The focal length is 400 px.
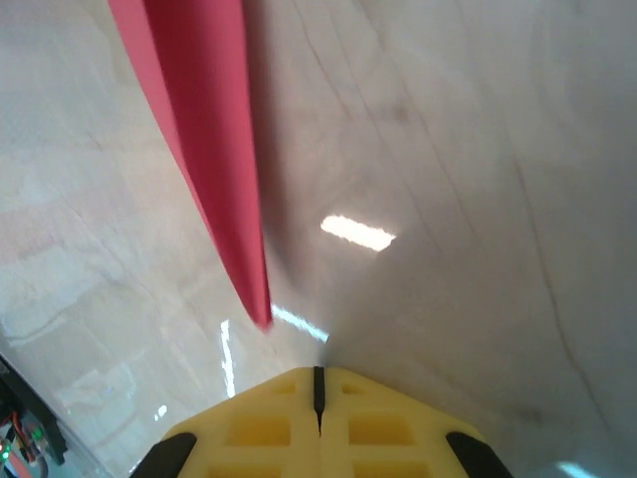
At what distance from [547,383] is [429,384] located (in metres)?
0.02

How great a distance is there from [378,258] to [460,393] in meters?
0.03

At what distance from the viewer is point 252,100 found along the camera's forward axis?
75 millimetres

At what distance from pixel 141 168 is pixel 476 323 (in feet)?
0.30

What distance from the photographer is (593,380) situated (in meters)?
0.06

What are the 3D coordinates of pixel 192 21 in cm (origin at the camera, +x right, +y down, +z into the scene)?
(-2.2, -3.8, 6.8)

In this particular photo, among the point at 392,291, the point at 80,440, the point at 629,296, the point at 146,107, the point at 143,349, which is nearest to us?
the point at 629,296

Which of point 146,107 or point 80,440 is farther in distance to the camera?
point 80,440

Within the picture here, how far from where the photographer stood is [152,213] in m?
0.11

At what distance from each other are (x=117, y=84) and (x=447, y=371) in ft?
0.33

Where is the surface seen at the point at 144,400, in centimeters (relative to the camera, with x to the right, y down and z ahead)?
(-8.0, 7.4, 17.9)

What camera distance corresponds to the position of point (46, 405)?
0.34m

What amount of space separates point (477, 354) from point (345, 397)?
0.03m

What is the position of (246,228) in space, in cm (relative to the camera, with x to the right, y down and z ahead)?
(-1.4, -0.2, 7.9)

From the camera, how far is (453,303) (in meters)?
0.07

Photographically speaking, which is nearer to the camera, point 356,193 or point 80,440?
point 356,193

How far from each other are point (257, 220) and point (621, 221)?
0.186 feet

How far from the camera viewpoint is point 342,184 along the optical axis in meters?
0.07

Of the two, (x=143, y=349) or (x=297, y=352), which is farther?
(x=143, y=349)

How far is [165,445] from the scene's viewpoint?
0.06 m

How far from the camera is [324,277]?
3.23 inches

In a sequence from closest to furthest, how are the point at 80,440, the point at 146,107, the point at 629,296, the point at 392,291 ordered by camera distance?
the point at 629,296 → the point at 392,291 → the point at 146,107 → the point at 80,440

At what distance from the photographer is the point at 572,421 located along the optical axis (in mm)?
62
